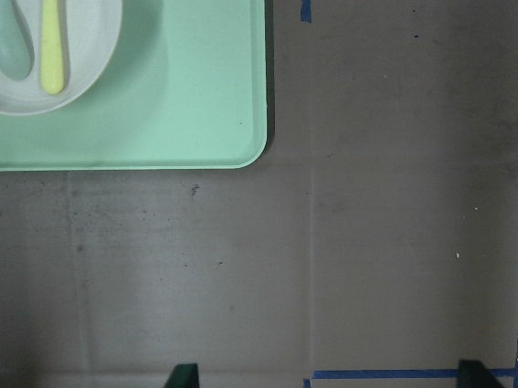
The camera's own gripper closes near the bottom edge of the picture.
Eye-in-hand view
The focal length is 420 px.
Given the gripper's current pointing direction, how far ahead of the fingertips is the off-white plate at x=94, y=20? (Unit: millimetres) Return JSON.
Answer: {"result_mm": 268}
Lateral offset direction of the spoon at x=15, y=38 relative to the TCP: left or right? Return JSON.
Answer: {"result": "left"}
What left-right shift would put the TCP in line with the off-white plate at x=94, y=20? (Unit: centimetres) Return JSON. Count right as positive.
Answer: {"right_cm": -20.7}
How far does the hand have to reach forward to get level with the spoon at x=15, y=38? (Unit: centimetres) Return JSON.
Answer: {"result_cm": 26.8}
